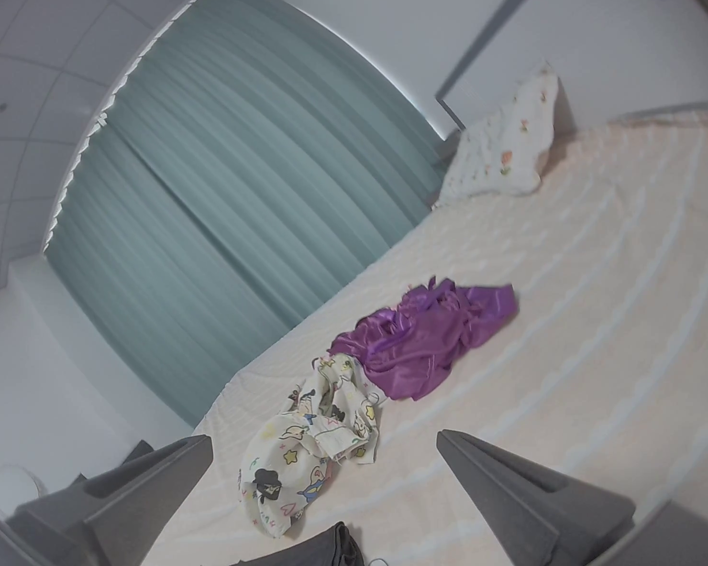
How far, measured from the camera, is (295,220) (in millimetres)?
1582

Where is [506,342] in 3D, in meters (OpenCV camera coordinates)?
(0.206, 0.073, 0.302)

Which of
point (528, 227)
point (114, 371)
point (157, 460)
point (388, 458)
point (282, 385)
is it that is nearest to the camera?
point (157, 460)

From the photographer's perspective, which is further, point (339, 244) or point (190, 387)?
point (190, 387)

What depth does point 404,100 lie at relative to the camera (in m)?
1.442

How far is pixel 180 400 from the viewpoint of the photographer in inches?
74.45

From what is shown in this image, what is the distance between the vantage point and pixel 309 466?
0.272 metres

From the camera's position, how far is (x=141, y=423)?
1.540 meters

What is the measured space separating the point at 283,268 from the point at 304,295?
235mm

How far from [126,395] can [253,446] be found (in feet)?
8.185

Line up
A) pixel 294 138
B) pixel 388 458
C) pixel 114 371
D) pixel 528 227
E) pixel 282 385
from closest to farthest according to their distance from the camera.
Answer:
pixel 388 458
pixel 528 227
pixel 282 385
pixel 294 138
pixel 114 371

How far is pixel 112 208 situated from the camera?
1.454 meters

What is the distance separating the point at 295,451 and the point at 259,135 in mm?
1751

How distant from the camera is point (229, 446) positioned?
56.4 centimetres

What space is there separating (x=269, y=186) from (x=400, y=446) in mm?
1620

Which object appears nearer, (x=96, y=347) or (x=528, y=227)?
(x=528, y=227)

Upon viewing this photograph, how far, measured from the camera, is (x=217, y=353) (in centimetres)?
178.2

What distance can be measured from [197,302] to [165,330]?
18.94 inches

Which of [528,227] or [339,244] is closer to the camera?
[528,227]

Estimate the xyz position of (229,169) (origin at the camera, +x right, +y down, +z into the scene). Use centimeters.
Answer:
(-80.6, -78.8, 147.9)

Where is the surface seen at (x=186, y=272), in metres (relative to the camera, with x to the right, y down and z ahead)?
(-1.253, -0.106, 1.620)

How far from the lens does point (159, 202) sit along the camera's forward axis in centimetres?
148.5

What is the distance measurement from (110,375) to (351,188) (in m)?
2.687
